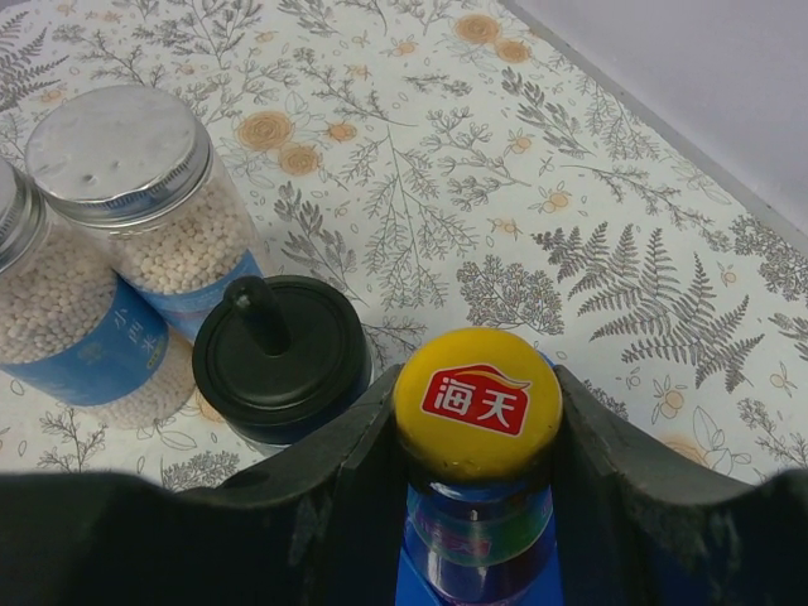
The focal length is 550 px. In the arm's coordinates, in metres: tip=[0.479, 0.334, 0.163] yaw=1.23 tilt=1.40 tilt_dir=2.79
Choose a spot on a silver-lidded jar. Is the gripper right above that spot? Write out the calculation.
Silver-lidded jar: pixel (125, 167)
Spot straight below the gripper: (464, 495)
Gap right in the picture: about -0.121 m
Gap up in the picture: about 0.075 m
Picture right, in the arm's axes = (cos(yaw), sin(yaw)) = (cos(1.23), sin(1.23)) = (0.334, 0.942)
Picture up, in the arm's axes = (-sin(yaw), cos(yaw)) = (-0.942, 0.334)
Move = gap right * picture right + gap up * picture up = -0.121 * (0.334, 0.942) + 0.075 * (-0.942, 0.334) = (-0.111, -0.089) m
Goal = tip + move = (0.479, 0.334) + (-0.111, -0.089) = (0.368, 0.245) m
Length of the move = sqrt((-0.111)^2 + (-0.089)^2) = 0.142 m
Lined up (within 0.02 m)? 0.142 >= 0.02, so no
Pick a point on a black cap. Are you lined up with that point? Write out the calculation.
Black cap: pixel (282, 352)
Spot straight below the gripper: (464, 495)
Gap right in the picture: about -0.068 m
Gap up in the picture: about 0.026 m
Picture right, in the arm's axes = (cos(yaw), sin(yaw)) = (cos(1.23), sin(1.23)) = (0.334, 0.942)
Picture up, in the arm's axes = (-sin(yaw), cos(yaw)) = (-0.942, 0.334)
Move = gap right * picture right + gap up * picture up = -0.068 * (0.334, 0.942) + 0.026 * (-0.942, 0.334) = (-0.047, -0.055) m
Goal = tip + move = (0.479, 0.334) + (-0.047, -0.055) = (0.432, 0.279) m
Length of the move = sqrt((-0.047)^2 + (-0.055)^2) = 0.072 m
Lined up (within 0.02 m)? 0.072 >= 0.02, so no
